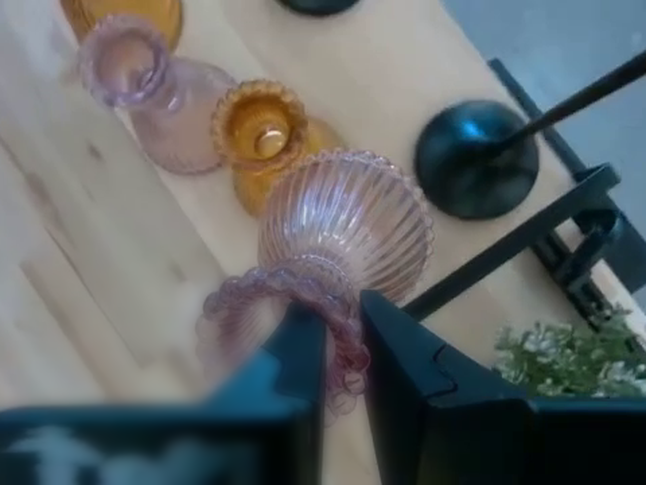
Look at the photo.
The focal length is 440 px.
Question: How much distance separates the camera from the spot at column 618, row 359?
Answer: 250 millimetres.

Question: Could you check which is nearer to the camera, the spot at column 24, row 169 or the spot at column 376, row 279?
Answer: The spot at column 376, row 279.

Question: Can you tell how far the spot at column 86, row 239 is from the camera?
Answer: 414 millimetres.

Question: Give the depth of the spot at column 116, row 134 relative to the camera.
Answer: 415 millimetres.

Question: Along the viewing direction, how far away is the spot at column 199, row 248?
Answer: 410 millimetres.

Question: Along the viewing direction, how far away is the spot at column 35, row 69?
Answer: 419 millimetres.

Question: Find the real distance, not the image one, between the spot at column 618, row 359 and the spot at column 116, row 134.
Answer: 435 millimetres.

